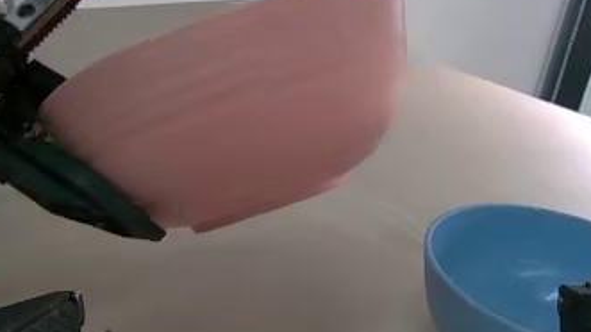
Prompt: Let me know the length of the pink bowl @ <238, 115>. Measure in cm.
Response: 11.6 centimetres.

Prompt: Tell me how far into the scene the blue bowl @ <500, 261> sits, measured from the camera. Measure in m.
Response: 0.368 metres.

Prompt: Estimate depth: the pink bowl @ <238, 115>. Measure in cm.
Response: 23.0 centimetres.

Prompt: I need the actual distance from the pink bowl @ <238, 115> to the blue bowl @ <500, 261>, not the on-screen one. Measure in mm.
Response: 200 millimetres.

